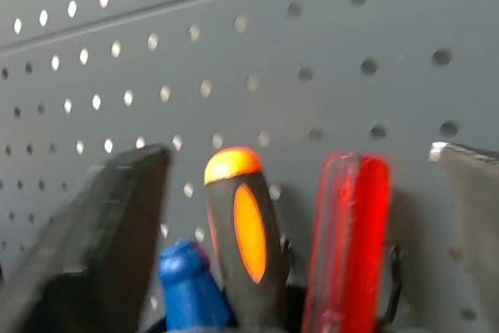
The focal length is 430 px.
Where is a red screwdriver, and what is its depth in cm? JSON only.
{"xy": [348, 239], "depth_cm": 13.0}
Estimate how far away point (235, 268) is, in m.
0.146
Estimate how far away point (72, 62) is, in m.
0.230
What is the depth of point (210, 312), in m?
0.142
